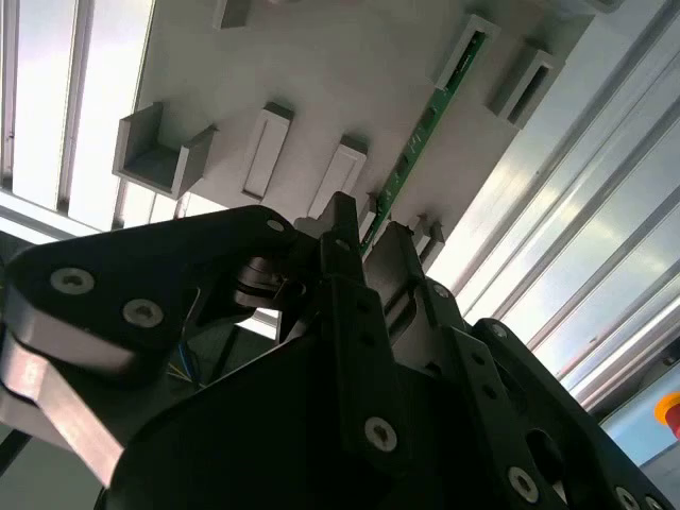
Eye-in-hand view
range to point (38, 143) (centimetres): 27.3
nearer to lens (point (158, 164) / point (295, 376)): point (295, 376)
Euclidean point (414, 156)–point (541, 423) (centimetres): 16.6
Euclidean point (295, 376)–point (171, 72) (centimetres): 21.9
